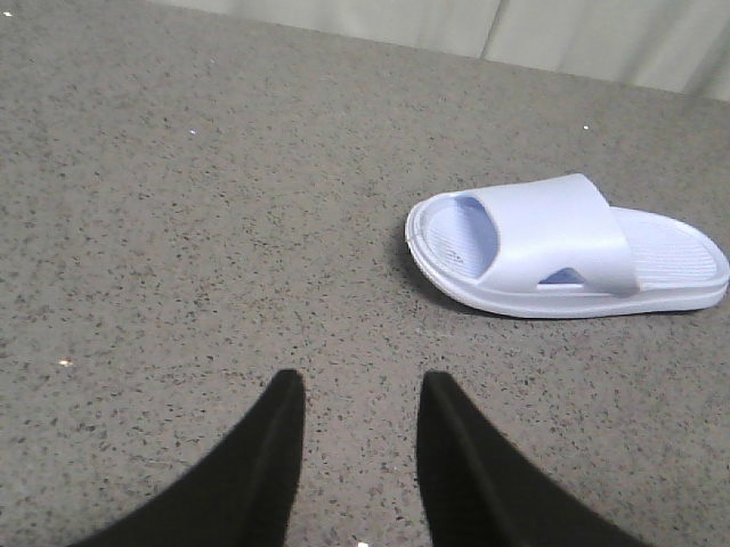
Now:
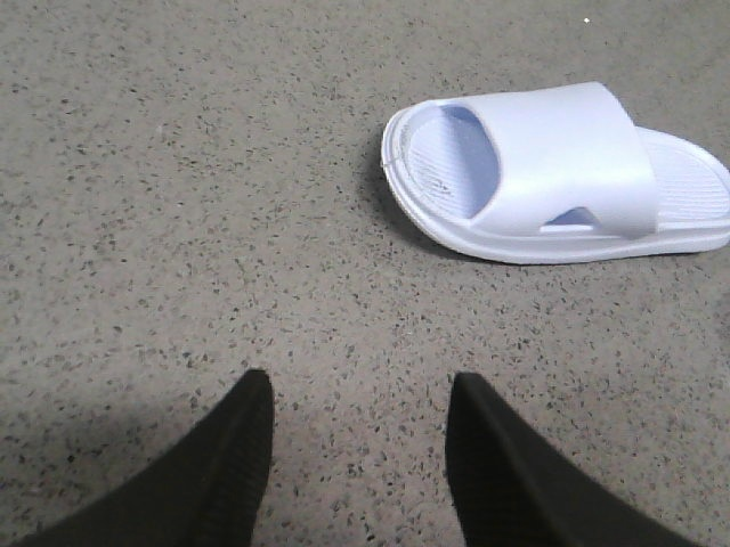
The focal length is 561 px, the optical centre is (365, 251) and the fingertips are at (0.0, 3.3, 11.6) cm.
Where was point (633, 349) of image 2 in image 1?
[630, 388]
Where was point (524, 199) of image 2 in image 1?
[519, 262]
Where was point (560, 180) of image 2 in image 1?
[548, 246]
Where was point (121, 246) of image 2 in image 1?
[213, 302]
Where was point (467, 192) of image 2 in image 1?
[476, 260]
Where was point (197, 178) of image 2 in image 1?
[267, 254]
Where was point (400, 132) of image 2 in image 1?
[419, 216]
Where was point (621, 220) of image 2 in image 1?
[604, 279]
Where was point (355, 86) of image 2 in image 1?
[387, 186]
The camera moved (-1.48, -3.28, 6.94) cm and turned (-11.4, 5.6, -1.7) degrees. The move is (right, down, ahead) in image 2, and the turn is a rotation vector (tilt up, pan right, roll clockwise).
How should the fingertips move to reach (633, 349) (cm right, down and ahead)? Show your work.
Same point in image 1: (630, 388)
Lens distortion: small
With the camera's turn undone = (630, 388) rotated by (11.4, -5.6, 1.7) degrees = (557, 277)
Disparity in x = 557 - 633 = -76 px
Pixels from centre = 557 - 365 = 192 px
Depth = (focal length * move right - pixels from centre * move ahead) / disparity = (561 * (-1.48) - 192 * 6.94) / (-76) = (-830.28 - 1332.48) / (-76) = -2162.76 / (-76) = 28.5 cm
Right of the camera ≈ 13.4 cm
Down from the camera ≈ 4.9 cm
From the fingertips = (right, down, depth) - fingertips = (13.4, 4.9, 28.5) - (0.0, 3.3, 11.6) = (13.4, 1.6, 16.9) cm
Between the fingers? no
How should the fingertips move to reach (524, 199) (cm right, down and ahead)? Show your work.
Same point in image 1: (519, 262)
Lens distortion: small
With the camera's turn undone = (519, 262) rotated by (11.4, -5.6, 1.7) degrees = (464, 154)
Disparity in x = 464 - 524 = -60 px
Pixels from centre = 464 - 365 = 99 px
Depth = (focal length * move right - pixels from centre * move ahead) / disparity = (561 * (-1.48) - 99 * 6.94) / (-60) = (-830.28 - 687.06) / (-60) = -1517.34 / (-60) = 25.3 cm
Right of the camera = (x - centre x) * depth / focal length = (524 - 365) * 25.3 / 561 = 7.2 cm
Down from the camera = (y - centre y) * depth / focal length = (199 - 251) * 25.3 / 561 = -2.3 cm
From the fingertips = (right, down, depth) - fingertips = (7.2, -2.3, 25.3) - (0.0, 3.3, 11.6) = (7.2, -5.6, 13.7) cm
Between the fingers? no
